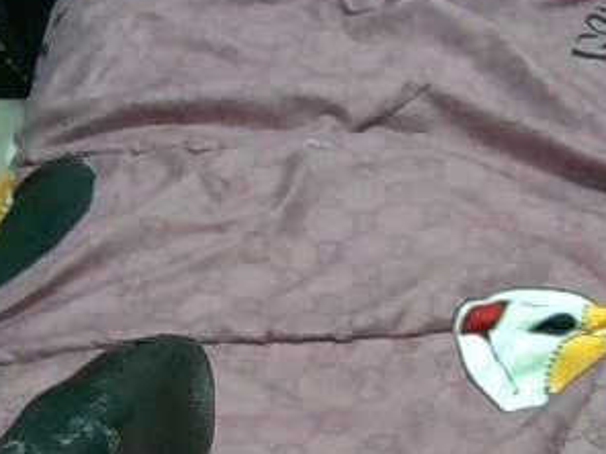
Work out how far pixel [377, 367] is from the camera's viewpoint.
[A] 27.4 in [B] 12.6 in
[B]
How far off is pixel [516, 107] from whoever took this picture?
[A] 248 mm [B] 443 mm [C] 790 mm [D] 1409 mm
[B]
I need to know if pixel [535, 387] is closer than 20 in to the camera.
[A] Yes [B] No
[A]
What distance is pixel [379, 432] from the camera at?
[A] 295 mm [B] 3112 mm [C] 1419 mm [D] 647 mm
[A]
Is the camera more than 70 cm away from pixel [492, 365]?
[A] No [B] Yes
[A]
